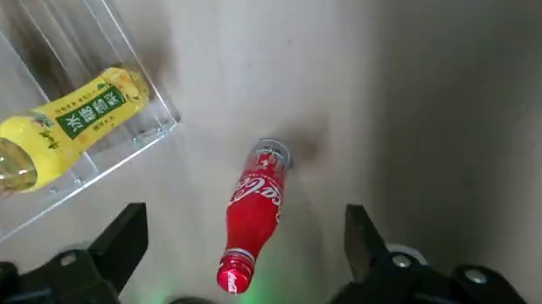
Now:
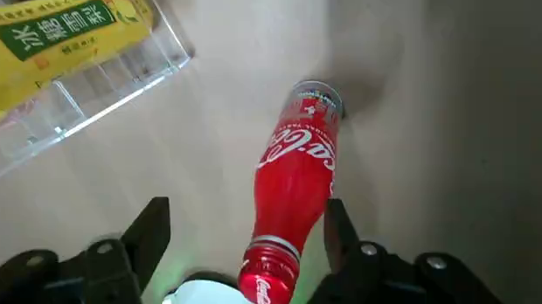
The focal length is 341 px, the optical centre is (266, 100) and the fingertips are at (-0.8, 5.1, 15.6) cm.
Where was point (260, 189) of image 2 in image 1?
[230, 219]
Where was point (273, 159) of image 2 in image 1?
[238, 199]
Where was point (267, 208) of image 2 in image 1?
[235, 231]
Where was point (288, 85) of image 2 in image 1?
[251, 142]
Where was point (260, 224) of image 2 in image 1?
[230, 240]
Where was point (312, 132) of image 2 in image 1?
[265, 179]
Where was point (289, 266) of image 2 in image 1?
[248, 266]
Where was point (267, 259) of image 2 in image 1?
[234, 262]
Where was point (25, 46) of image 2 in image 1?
[73, 129]
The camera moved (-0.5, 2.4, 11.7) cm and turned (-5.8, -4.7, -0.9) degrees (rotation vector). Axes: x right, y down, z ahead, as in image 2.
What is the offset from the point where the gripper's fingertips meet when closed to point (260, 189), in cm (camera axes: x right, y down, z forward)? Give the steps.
Match in image 1: (230, 219)
Lens distortion: small
With the camera's turn undone = (230, 219) rotated by (5.8, 4.7, 0.9) degrees = (257, 181)
Parallax in y = 181 - 189 = -8 px, too small to triangulate
Depth ~ 20.9 cm
Right of the camera = (x - centre x) * depth / focal length = (260 - 266) * 20.9 / 341 = -0.4 cm
Down from the camera = (y - centre y) * depth / focal length = (189 - 100) * 20.9 / 341 = 5.5 cm
Offset = (right, down, depth) - fingertips = (-0.4, 5.5, 20.9) - (-0.8, 5.1, 15.6) = (0.4, 0.4, 5.3) cm
If I closed now, would that point be between the fingertips? no
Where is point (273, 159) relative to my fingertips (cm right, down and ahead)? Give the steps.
Match in image 1: (238, 199)
Lens distortion: small
With the camera's turn undone = (238, 199) rotated by (5.8, 4.7, 0.9) degrees = (265, 162)
Parallax in x = 265 - 273 = -8 px, too small to triangulate
Depth ~ 21.6 cm
Right of the camera = (x - centre x) * depth / focal length = (273 - 266) * 21.6 / 341 = 0.4 cm
Down from the camera = (y - centre y) * depth / focal length = (159 - 100) * 21.6 / 341 = 3.7 cm
Offset = (right, down, depth) - fingertips = (0.4, 3.7, 21.6) - (-0.8, 5.1, 15.6) = (1.2, -1.4, 6.0) cm
If I closed now, would that point be between the fingertips? no
